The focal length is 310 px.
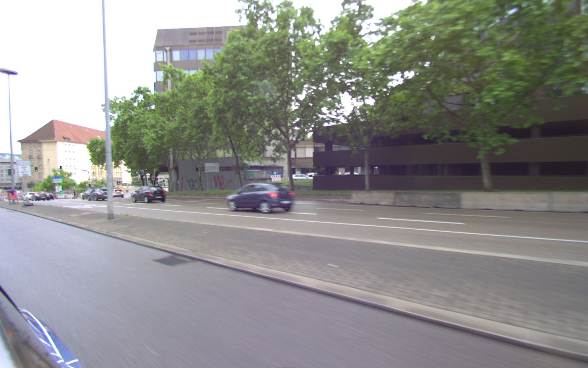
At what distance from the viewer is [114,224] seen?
10944 millimetres

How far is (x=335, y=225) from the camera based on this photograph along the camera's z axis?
997 centimetres

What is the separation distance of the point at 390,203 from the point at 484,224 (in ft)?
28.7

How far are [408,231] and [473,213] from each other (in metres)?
6.49

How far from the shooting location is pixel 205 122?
29.4 meters

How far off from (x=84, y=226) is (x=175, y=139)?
2477 centimetres

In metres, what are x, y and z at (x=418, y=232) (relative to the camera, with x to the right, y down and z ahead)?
(3.33, 1.25, 7.88)

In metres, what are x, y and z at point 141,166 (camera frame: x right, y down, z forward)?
(-21.88, -2.43, 45.28)

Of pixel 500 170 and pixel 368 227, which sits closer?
pixel 368 227

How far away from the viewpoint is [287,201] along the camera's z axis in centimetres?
1365

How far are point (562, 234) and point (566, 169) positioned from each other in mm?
34269

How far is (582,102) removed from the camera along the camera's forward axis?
19.6m

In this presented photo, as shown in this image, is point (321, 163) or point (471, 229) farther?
point (321, 163)

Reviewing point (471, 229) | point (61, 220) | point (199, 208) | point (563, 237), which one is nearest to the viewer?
point (563, 237)

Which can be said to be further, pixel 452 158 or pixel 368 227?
pixel 452 158

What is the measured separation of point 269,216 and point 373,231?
227 inches

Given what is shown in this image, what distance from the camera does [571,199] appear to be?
1277cm

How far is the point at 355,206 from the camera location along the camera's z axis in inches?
710

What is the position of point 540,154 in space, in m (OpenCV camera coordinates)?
(17.24, -1.90, 20.98)

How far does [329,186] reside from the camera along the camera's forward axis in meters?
32.5

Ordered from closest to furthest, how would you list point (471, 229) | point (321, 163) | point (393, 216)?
point (471, 229) → point (393, 216) → point (321, 163)

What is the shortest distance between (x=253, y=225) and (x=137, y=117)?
32014mm

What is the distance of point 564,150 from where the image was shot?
2016 centimetres
